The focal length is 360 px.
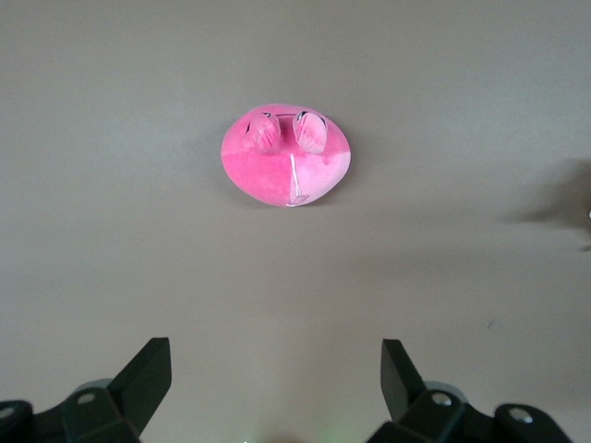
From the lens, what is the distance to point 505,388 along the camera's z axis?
2.174 feet

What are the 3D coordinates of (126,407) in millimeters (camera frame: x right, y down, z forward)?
(-57, 60, 116)

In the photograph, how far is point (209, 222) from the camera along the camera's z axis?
0.629 metres

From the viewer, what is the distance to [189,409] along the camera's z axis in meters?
0.689

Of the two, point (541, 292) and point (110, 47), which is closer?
point (110, 47)

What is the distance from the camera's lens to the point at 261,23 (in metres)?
0.574

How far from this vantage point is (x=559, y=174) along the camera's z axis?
0.598 m

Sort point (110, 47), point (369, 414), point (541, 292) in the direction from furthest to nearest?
point (369, 414) → point (541, 292) → point (110, 47)

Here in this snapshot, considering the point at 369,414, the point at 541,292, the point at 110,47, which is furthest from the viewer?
the point at 369,414

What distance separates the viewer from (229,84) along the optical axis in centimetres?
59.0

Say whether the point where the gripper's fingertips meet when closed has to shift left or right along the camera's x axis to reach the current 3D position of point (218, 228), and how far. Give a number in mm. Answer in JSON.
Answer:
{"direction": "left", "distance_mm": 130}

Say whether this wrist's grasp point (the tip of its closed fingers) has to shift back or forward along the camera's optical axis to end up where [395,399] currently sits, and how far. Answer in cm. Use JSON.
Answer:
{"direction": "back", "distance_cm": 3.4}

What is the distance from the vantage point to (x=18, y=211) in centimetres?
63.5

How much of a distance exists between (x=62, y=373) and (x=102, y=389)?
2.399ft

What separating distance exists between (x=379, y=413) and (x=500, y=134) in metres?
0.550

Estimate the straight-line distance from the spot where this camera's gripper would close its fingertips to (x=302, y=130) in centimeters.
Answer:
32.8

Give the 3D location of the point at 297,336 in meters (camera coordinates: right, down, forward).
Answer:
(-0.001, 0.204, 0.659)

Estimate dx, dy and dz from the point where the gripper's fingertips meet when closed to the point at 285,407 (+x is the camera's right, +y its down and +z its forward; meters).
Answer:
(-0.014, 0.287, 0.518)

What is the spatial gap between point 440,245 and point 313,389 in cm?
35.4

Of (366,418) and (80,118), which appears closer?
(80,118)

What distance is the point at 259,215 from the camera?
62.5cm

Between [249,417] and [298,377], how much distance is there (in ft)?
0.424

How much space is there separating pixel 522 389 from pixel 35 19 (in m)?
1.068

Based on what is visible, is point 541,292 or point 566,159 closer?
point 566,159

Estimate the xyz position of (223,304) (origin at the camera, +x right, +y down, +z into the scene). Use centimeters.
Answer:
(-13.6, 14.4, 65.3)

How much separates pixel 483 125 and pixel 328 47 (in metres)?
0.286

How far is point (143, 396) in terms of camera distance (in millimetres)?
128
